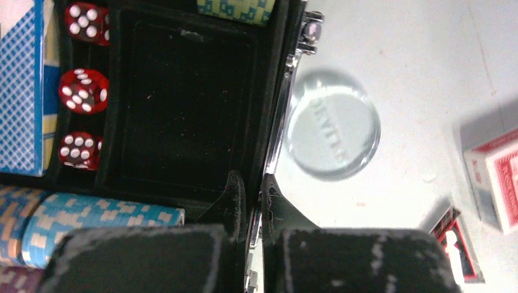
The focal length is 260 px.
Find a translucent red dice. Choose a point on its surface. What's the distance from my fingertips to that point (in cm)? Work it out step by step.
Where the fingertips would meet: pixel (256, 178), depth ~ 14.9 cm
Translucent red dice: pixel (83, 83), depth ~ 13.7 cm
Ahead = object depth - fingertip depth = 13.7 - 14.9 = -1.2 cm
Right of the fingertips ~ -9.1 cm
Down from the fingertips ~ -5.1 cm
Total distance = sqrt(ahead**2 + right**2 + down**2) = sqrt((-1.2)**2 + (-9.1)**2 + (-5.1)**2) = 10.5 cm
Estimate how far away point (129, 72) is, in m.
0.147
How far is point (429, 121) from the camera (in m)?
0.185
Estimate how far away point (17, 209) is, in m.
0.132
